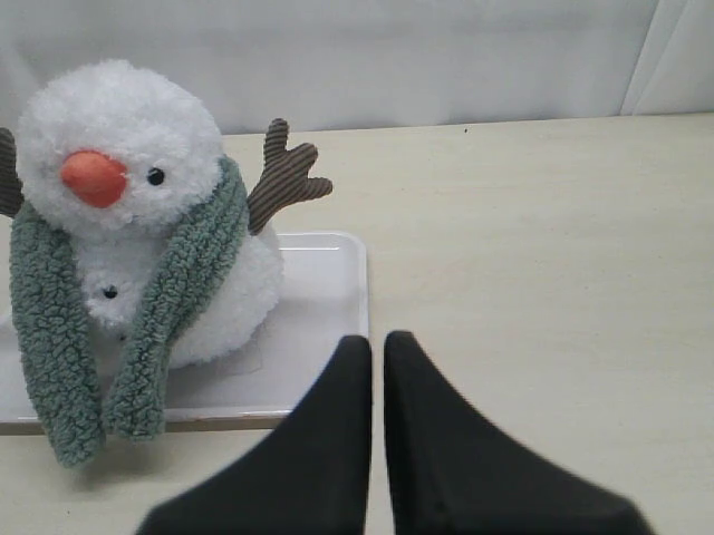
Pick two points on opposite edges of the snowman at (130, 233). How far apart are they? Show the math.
Actual span ≈ 18.6 cm
Endpoints: (40, 420), (196, 98)
Apparent span = √((196 - 40)² + (420 - 98)²) = 358 px
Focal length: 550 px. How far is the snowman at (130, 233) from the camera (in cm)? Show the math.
Distance from the camera = focal length × actual span / apparent span = 550 × 18.6 / 358 = 28.6 cm
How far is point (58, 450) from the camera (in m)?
0.278
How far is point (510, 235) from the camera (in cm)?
49.3
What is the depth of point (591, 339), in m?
0.381
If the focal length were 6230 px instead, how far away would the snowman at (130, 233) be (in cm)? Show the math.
Distance from the camera = focal length × actual span / apparent span = 6230 × 18.6 / 358 = 323.7 cm
